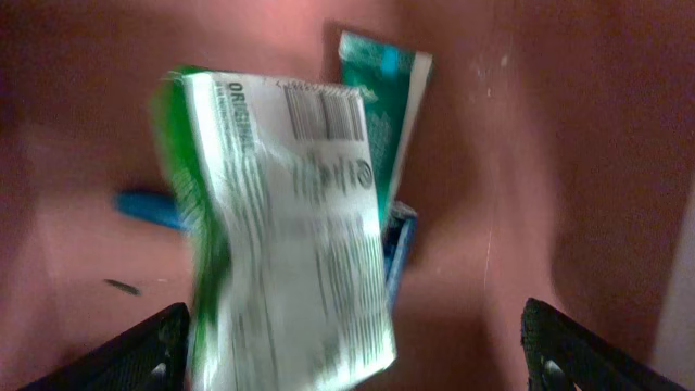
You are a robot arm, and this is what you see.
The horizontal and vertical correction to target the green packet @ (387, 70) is 16 mm right and 58 mm up.
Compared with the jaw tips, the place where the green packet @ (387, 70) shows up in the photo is higher.
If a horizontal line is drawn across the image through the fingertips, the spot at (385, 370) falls below it.
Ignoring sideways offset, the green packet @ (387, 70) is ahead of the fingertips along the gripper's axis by 73 mm.
